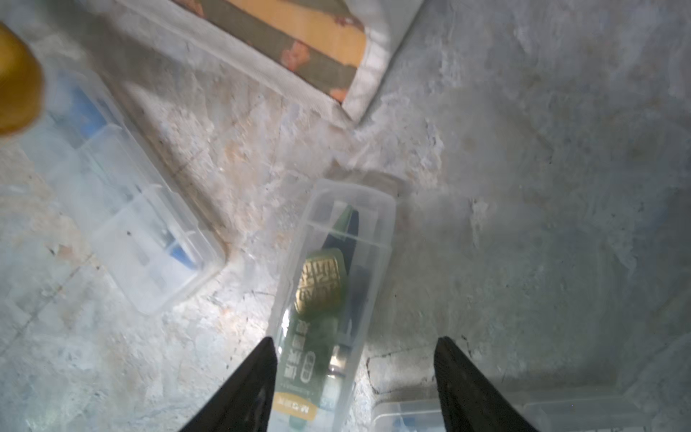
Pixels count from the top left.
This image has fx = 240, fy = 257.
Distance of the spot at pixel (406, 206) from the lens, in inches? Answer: 5.1 inches.
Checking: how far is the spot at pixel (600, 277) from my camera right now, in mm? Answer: 128 millimetres.
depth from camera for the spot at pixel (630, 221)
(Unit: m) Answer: 0.128 metres.
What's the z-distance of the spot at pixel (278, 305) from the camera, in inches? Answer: 5.1 inches.
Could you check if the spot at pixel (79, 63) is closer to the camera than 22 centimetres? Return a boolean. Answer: True
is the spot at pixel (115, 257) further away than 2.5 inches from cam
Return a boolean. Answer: True
